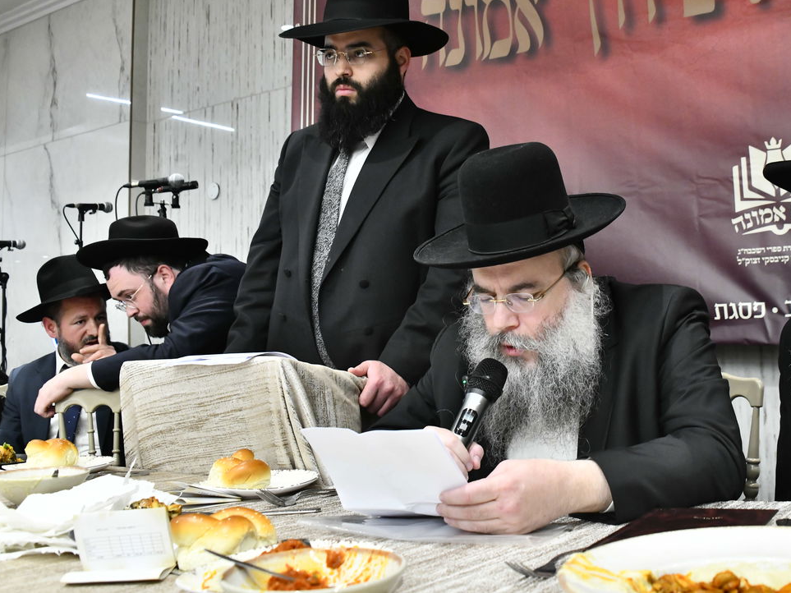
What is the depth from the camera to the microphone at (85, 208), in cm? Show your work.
Opposite edges: (62, 209), (114, 208)
Real size across the line of sight ≈ 21.8 cm
Size in pixels = √((114 - 62)² + (209 - 208)²) = 52 px
Focal length ≈ 890 px
Distance from the camera = focal length · real size / size in pixels = 890 · 21.8 / 52 = 373.1 cm
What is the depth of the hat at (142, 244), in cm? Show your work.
Opposite edges: (76, 255), (207, 241)
Real size across the line of sight ≈ 37.0 cm
Size in pixels = √((207 - 76)² + (255 - 241)²) = 132 px
Distance from the camera = focal length · real size / size in pixels = 890 · 37.0 / 132 = 249.5 cm
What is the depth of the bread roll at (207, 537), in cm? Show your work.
Opposite edges: (172, 540), (256, 540)
Real size across the line of sight ≈ 7.8 cm
Size in pixels = 256 - 172 = 84 px
Distance from the camera = focal length · real size / size in pixels = 890 · 7.8 / 84 = 82.6 cm
